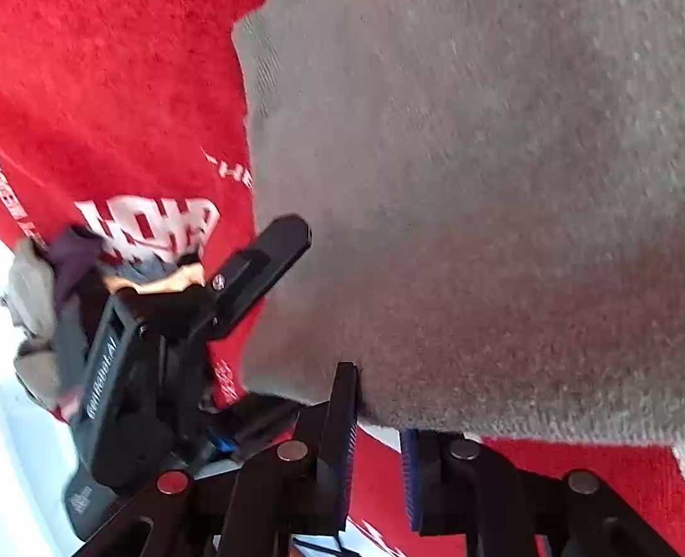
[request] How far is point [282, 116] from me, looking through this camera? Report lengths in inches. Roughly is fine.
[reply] 9
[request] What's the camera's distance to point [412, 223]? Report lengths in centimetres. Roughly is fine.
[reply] 13
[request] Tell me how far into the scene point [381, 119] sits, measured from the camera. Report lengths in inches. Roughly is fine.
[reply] 6
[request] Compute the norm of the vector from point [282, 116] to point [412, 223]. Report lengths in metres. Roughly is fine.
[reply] 0.13
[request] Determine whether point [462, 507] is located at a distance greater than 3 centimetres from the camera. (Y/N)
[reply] Y
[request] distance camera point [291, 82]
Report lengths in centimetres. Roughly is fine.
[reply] 20
